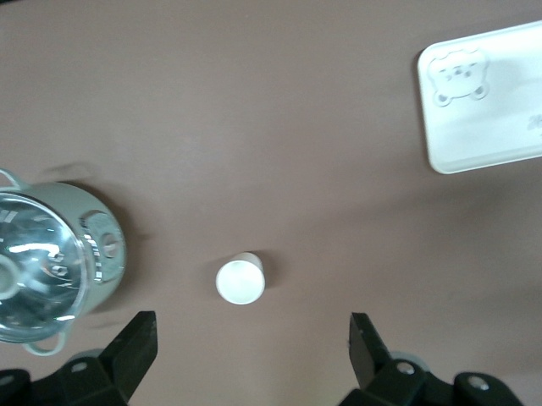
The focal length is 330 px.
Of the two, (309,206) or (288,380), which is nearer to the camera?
(309,206)

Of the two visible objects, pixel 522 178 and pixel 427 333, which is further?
pixel 427 333

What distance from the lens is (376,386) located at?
0.095 meters

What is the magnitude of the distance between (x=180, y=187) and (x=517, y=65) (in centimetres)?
62.3

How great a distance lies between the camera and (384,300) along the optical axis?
0.627 metres

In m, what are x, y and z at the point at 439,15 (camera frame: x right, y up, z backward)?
(0.279, 0.323, -0.548)

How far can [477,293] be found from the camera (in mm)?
619

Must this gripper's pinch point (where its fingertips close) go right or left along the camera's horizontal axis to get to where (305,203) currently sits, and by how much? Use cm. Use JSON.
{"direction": "right", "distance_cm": 6.8}

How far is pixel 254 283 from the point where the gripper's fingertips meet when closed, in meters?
0.376

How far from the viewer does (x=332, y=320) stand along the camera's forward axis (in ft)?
2.088

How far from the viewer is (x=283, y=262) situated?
2.043ft

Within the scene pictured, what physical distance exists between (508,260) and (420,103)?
336 millimetres

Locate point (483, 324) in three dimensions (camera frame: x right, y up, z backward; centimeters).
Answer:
(40.6, -22.7, -62.7)

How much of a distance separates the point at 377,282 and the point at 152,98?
0.535m

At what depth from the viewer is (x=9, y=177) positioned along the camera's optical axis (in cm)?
50.0

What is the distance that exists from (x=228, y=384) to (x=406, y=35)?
73.7cm

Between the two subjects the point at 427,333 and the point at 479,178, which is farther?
the point at 427,333

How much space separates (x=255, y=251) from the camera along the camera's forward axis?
2.039 feet

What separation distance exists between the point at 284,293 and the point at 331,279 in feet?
0.311

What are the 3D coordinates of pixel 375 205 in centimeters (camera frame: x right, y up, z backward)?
(18.6, 0.3, -60.0)

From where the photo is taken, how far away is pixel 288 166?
23.42 inches

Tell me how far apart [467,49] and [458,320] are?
1.623 ft

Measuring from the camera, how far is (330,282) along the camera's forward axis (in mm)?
625

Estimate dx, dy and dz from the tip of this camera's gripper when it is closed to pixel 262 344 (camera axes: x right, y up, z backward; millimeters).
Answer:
(-11, -212, -485)

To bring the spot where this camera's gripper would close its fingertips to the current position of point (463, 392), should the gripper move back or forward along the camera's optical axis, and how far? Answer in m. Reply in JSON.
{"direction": "back", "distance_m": 0.072}
